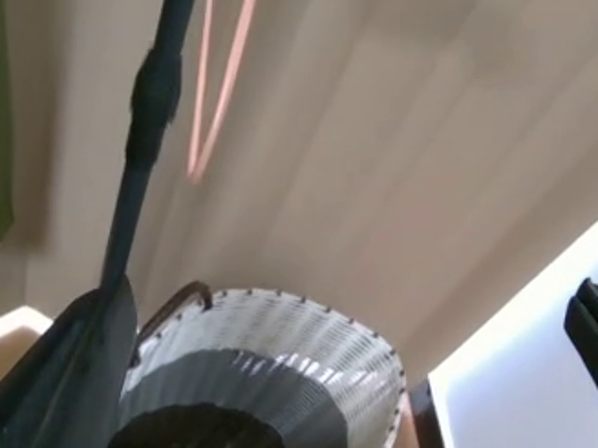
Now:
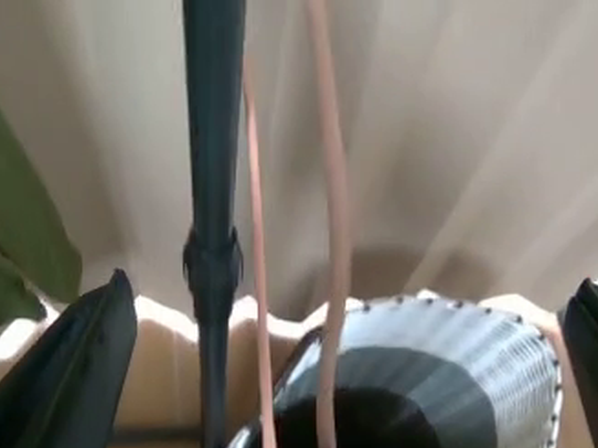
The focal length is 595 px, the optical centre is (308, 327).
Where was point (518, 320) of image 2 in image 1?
[375, 336]
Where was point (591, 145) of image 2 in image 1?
[441, 210]
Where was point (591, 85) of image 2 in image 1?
[442, 151]
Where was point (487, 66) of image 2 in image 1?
[365, 115]
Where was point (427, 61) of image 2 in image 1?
[320, 98]
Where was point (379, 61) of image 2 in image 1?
[284, 88]
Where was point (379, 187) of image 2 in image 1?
[269, 218]
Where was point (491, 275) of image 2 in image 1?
hidden
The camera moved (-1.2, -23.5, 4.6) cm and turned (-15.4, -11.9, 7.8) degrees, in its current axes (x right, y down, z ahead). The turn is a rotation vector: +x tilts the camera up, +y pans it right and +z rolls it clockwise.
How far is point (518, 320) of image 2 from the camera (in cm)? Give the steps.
Same point in image 1: (375, 336)
Lens distortion: small
With the camera's turn undone = (375, 336) rotated by (15.4, 11.9, -7.8) degrees = (499, 150)
Disparity in y = 150 - 320 = -170 px
Pixels from centre = 150 - 327 = -177 px
Depth = (focal length * move down - pixels from centre * move ahead) / disparity = (595 * (-23.5) - (-177) * 4.6) / (-170) = (-13982.5 - (-814.2)) / (-170) = -13168.3 / (-170) = 77.5 cm
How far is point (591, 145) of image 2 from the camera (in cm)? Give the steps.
Same point in image 1: (441, 210)
Lens distortion: small
With the camera's turn undone = (441, 210) rotated by (15.4, 11.9, -7.8) degrees = (569, -17)
Disparity in y = -17 - 145 = -162 px
Pixels from centre = -17 - 327 = -344 px
Depth = (focal length * move down - pixels from centre * move ahead) / disparity = (595 * (-23.5) - (-344) * 4.6) / (-162) = (-13982.5 - (-1582.4)) / (-162) = -12400.1 / (-162) = 76.5 cm
